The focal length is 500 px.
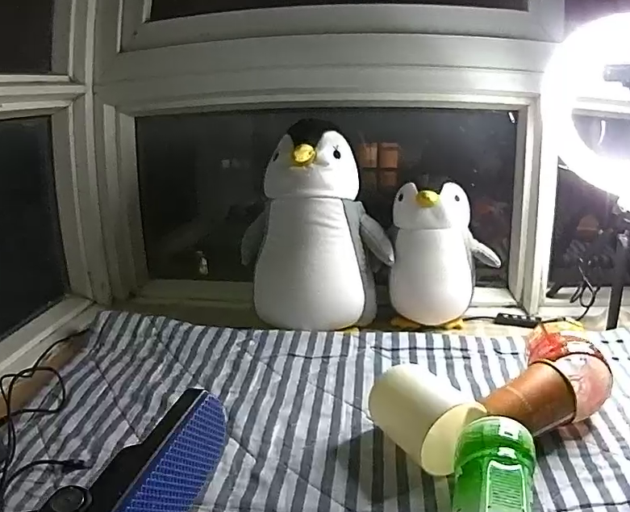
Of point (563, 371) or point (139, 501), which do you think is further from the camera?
point (563, 371)

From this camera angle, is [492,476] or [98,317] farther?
[98,317]

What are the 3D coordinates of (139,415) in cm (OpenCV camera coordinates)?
(-20.2, 17.3, 51.1)

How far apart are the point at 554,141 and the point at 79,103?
29.43 inches

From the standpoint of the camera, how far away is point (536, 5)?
1.972 feet

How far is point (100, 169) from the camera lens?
0.80 metres

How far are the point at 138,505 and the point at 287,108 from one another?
2.432 feet

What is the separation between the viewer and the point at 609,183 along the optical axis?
1.920ft

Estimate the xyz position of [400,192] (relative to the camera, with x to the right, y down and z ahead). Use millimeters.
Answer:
(119, -89, 687)

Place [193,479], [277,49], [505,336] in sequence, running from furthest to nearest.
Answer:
[277,49], [505,336], [193,479]

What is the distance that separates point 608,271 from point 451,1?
47.4 cm

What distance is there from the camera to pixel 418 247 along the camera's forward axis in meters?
0.68

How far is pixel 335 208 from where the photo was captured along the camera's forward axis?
670mm

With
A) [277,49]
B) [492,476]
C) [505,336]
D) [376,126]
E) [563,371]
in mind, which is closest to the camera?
[492,476]

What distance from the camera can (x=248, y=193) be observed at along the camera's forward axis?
0.83m

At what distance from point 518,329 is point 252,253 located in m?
0.41

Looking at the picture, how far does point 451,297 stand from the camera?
686 mm

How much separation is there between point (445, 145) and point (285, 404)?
458 mm

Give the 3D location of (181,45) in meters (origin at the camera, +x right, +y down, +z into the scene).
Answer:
(-0.224, -0.321, 0.714)

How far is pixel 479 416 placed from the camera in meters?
0.39

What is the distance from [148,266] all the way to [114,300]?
0.310 feet

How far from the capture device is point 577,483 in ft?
1.18

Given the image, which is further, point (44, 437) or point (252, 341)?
point (252, 341)
